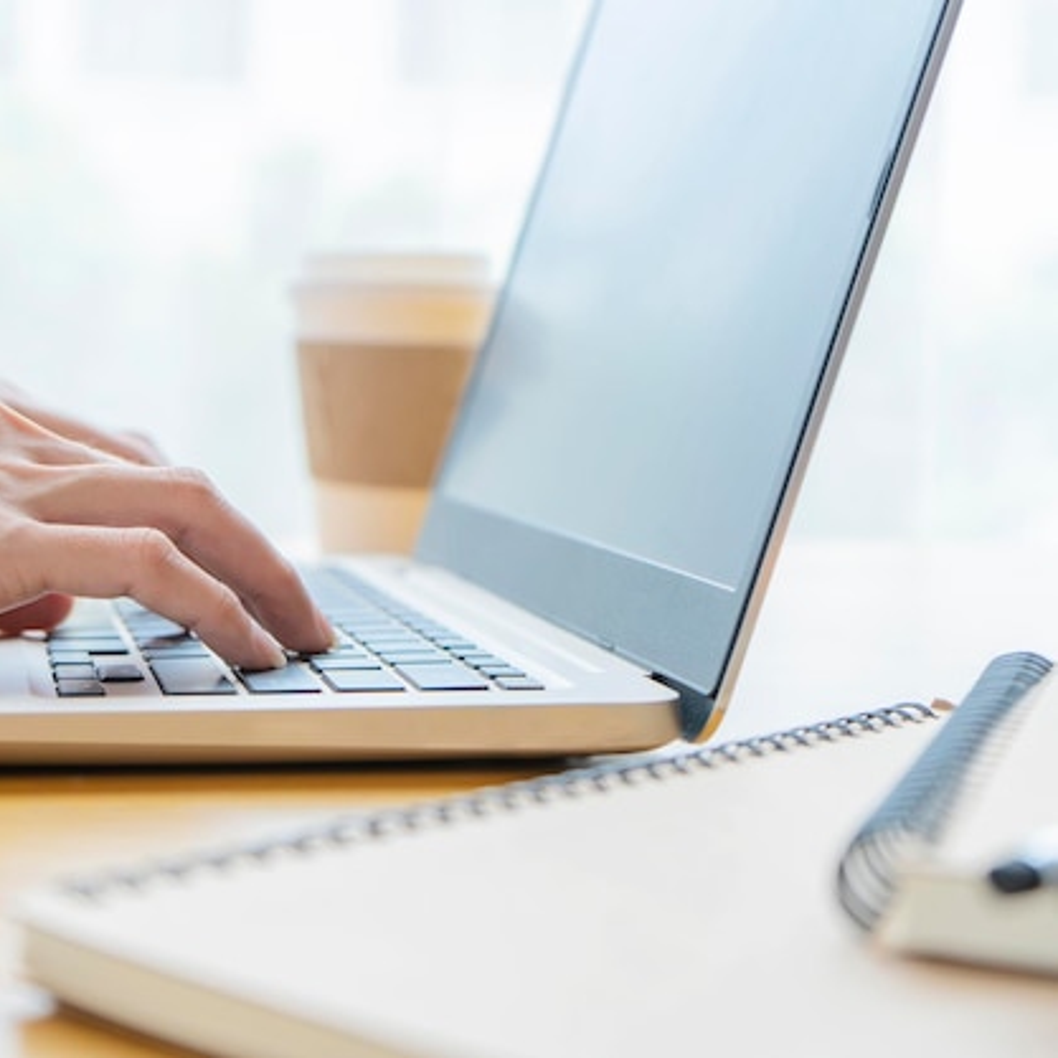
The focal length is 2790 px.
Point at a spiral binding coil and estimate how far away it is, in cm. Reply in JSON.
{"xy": [498, 803], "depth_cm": 48.8}
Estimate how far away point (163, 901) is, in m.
0.44
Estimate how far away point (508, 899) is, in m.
0.45
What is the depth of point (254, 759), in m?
0.58
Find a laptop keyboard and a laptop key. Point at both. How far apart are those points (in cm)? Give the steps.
Laptop keyboard: at (348, 666), depth ≈ 62.1 cm
Laptop key: at (442, 676), depth ≈ 60.4 cm
Difference in the image plane ≈ 2.0 cm
Depth difference = 62.1 − 60.4 = 1.7 cm
Straight-line distance = √(difference in the image plane² + depth difference²) = √(2.0² + 1.7²) = 2.6 cm
